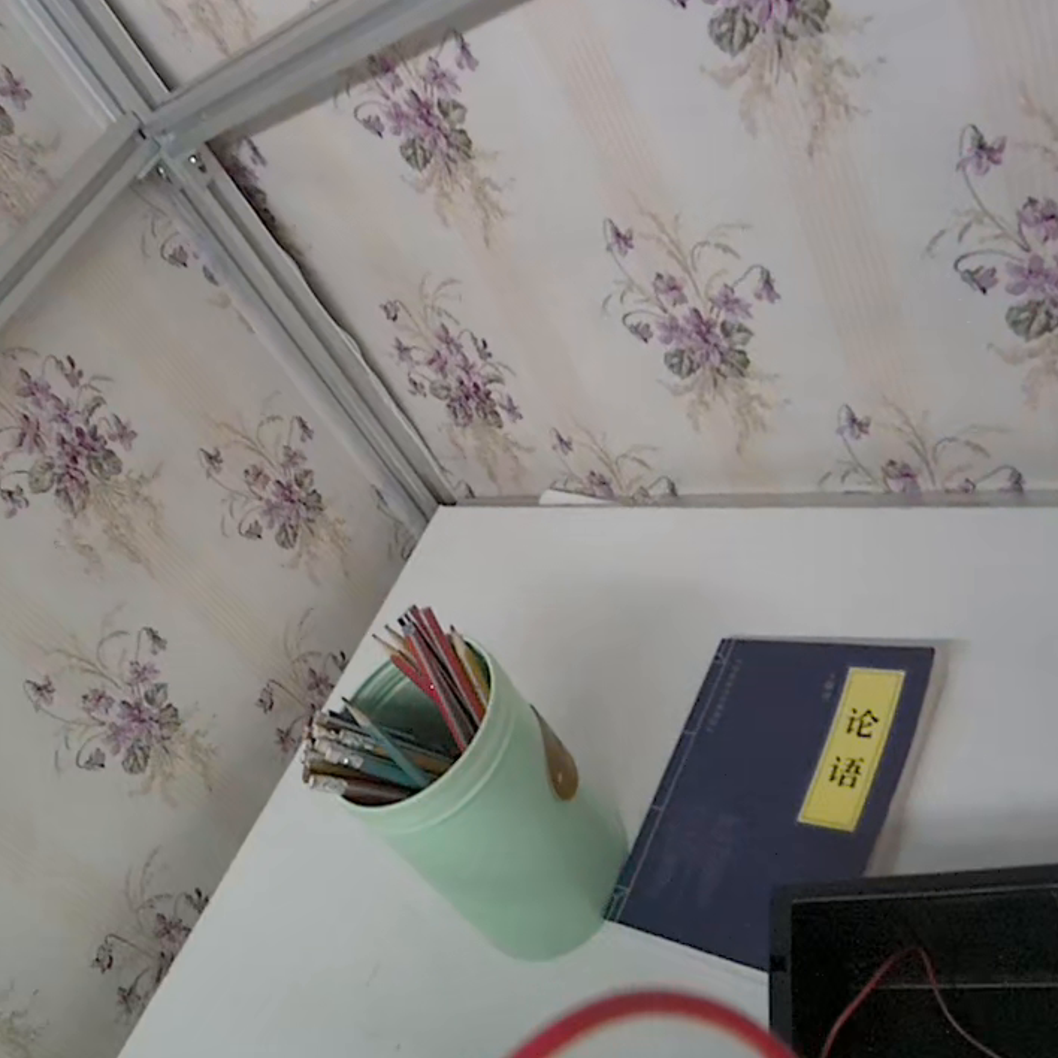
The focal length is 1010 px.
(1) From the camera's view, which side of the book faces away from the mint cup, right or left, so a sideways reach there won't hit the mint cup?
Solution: Right.
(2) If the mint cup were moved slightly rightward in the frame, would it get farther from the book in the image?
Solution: No.
